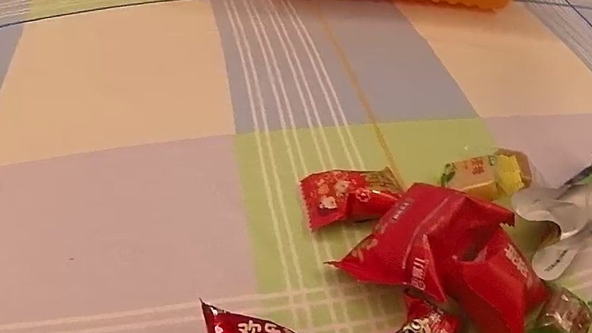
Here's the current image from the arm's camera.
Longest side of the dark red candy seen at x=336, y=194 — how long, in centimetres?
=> roughly 4.3 cm
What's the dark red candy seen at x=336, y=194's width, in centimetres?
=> roughly 2.3 cm
